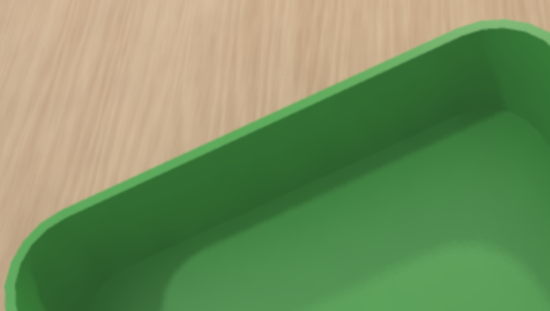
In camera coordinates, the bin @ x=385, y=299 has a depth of 34.8 cm.
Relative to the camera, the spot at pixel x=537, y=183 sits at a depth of 36.3 cm.
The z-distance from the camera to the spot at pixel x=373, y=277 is 35.6 cm.
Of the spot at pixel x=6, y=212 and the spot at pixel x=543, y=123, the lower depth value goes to the spot at pixel x=543, y=123.
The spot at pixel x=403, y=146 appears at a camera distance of 39.2 cm.
